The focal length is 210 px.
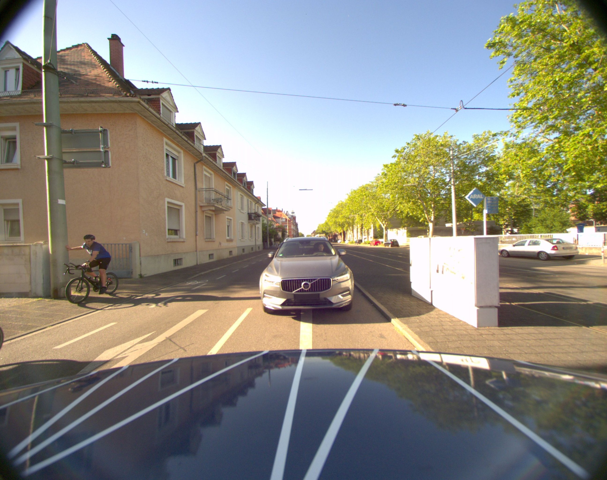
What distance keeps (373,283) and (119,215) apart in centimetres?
1086

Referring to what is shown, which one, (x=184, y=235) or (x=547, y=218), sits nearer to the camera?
(x=184, y=235)

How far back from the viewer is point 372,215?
49.2 meters

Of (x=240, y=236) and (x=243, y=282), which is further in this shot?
(x=240, y=236)

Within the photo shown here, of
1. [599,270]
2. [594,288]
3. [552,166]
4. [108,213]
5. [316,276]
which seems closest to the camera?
[316,276]

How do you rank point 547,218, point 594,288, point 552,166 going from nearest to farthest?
point 594,288
point 552,166
point 547,218

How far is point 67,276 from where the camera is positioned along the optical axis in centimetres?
558

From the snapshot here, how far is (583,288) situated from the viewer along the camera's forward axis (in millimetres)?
5998

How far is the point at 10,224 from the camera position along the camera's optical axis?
31.6 feet

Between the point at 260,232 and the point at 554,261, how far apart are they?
99.4 feet

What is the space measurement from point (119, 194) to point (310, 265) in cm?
958

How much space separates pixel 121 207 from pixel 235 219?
12.6 m

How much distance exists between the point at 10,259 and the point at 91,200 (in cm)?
428

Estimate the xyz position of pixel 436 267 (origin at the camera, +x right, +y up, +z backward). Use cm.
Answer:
(256, -48, -414)

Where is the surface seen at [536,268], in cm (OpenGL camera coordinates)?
(1083, -124, -998)

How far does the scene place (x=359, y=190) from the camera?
49936 millimetres

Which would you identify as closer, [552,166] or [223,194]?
[552,166]

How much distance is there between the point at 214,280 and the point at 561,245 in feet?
66.9

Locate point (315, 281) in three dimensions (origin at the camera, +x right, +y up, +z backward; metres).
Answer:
(0.20, -0.70, -3.86)

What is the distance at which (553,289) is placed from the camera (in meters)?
5.94

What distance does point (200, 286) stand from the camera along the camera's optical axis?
28.2ft

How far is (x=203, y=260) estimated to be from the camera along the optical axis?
48.8 feet

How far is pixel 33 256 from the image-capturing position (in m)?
5.78
